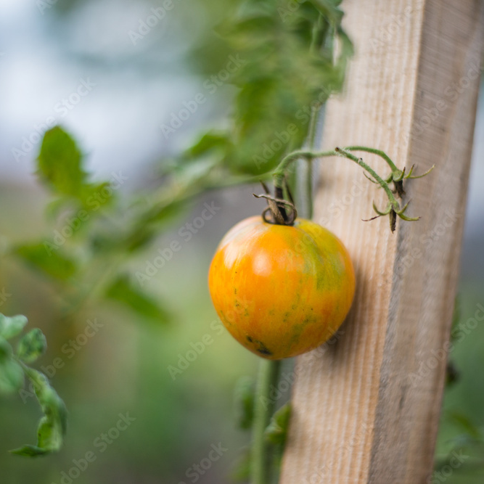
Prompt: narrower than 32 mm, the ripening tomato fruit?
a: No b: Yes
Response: a

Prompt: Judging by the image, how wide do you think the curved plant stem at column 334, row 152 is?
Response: 3 mm

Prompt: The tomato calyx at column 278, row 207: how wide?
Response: 14 mm

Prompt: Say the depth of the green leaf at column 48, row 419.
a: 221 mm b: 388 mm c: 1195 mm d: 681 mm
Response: a

